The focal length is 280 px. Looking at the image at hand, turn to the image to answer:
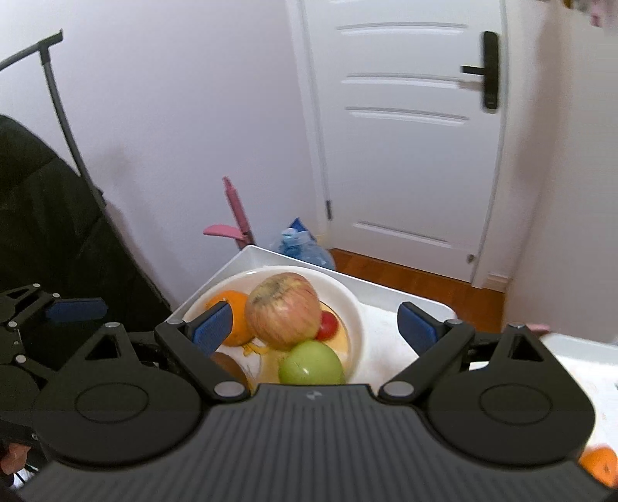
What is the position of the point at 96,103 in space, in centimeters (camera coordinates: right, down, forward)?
(-49.7, -30.9, 47.1)

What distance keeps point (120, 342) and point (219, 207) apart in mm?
890

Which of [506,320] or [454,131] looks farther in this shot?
[506,320]

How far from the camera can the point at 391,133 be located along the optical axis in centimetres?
104.6

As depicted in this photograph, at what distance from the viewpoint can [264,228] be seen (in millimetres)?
1142

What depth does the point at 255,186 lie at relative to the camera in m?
1.040

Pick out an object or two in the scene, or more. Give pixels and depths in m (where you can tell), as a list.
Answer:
- small red fruit [328,324]: 0.278 m
- green apple [311,365]: 0.214 m
- big red-yellow apple [284,309]: 0.229 m
- dark chair [50,216]
- white tray [390,294]: 0.292 m
- white bowl [357,313]: 0.276 m

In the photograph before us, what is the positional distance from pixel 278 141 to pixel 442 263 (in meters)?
0.913

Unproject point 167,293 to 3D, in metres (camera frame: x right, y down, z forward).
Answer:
(-0.444, 0.172, 0.790)

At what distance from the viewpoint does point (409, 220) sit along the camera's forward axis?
1.230m

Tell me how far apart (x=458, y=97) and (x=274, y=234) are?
0.904 metres

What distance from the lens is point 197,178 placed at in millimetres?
809

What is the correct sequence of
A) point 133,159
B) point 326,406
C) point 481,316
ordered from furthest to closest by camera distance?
1. point 481,316
2. point 133,159
3. point 326,406

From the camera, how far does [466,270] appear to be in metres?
1.204

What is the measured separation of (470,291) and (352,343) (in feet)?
3.867

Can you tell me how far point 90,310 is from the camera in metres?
0.178

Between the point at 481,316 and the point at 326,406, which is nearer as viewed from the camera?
the point at 326,406

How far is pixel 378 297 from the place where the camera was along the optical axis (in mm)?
304
